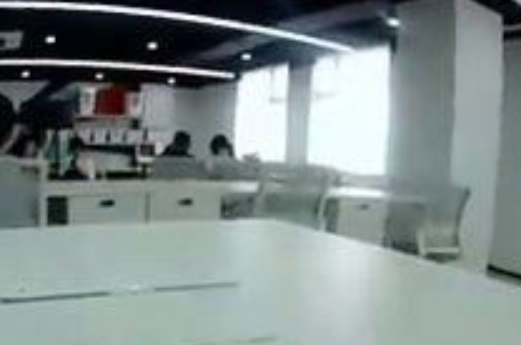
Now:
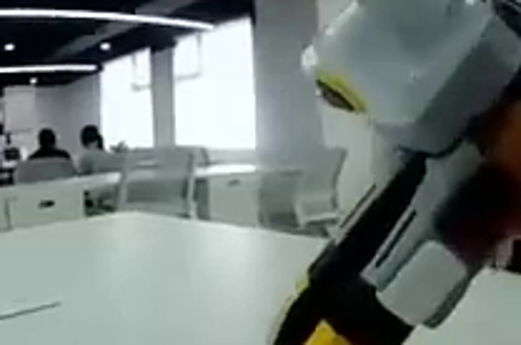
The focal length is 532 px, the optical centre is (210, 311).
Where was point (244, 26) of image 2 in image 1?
[382, 53]
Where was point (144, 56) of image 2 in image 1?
[282, 70]
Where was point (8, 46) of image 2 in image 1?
[151, 44]
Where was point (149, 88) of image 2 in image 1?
[284, 102]
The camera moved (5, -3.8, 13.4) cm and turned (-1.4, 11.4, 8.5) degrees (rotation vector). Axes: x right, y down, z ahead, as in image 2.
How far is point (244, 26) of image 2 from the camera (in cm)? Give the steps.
Match in image 1: (382, 53)
Lens distortion: too large to triangulate
Depth by eye ≈ 477.4 cm
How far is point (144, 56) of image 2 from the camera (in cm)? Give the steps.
Match in image 1: (282, 70)
Lens distortion: too large to triangulate
Depth by eye ≈ 534.0 cm
